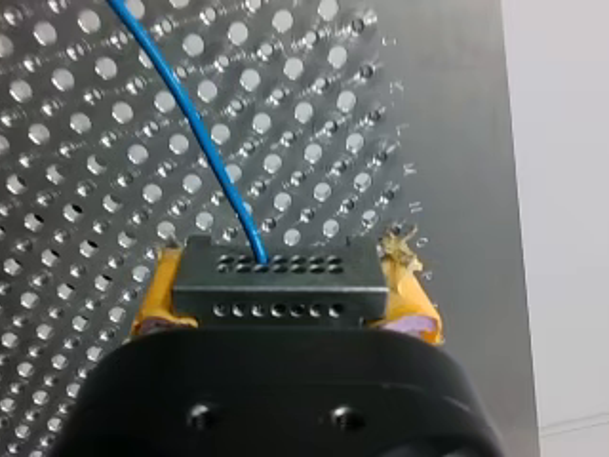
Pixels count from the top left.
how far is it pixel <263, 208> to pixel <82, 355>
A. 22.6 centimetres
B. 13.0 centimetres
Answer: B
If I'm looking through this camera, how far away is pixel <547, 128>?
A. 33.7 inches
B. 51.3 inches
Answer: A
